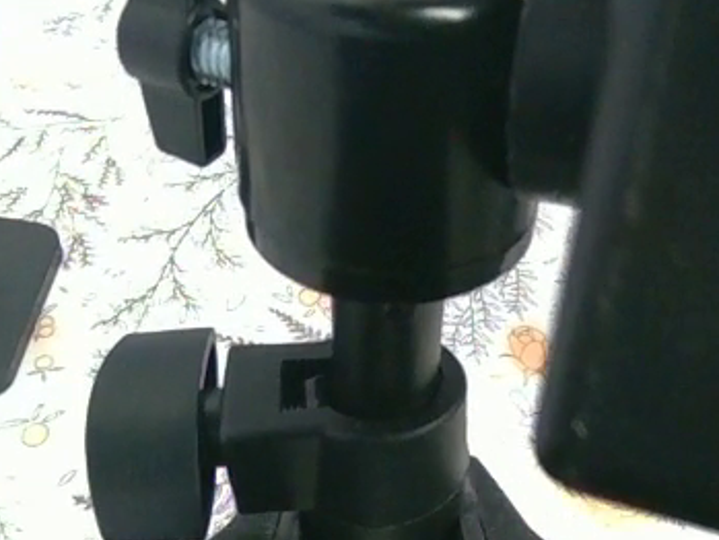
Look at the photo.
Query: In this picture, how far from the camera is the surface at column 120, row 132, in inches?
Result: 15 in, roughly.
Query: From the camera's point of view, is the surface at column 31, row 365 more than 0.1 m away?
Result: Yes
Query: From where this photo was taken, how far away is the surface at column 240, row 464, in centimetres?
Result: About 10 cm.
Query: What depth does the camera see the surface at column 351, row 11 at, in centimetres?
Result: 7 cm or so.
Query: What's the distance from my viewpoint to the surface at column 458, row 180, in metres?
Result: About 0.07 m from the camera.
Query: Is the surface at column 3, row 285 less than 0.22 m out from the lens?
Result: No
